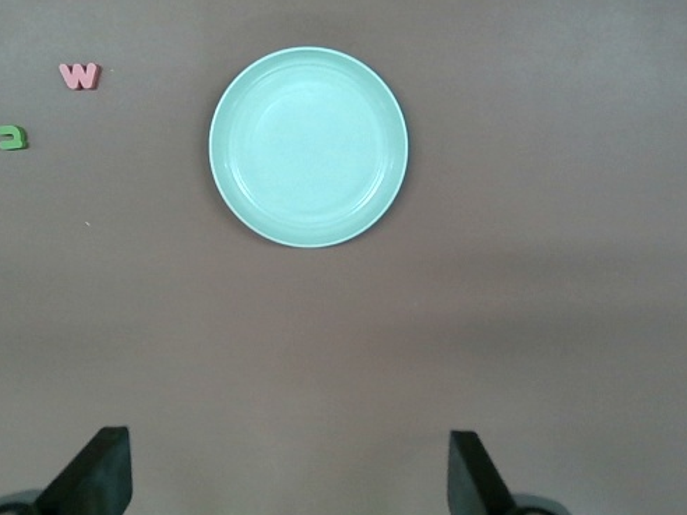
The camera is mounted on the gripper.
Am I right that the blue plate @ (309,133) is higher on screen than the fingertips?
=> yes
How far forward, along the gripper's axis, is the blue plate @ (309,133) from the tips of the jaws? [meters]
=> 0.408
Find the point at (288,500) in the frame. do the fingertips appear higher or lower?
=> higher
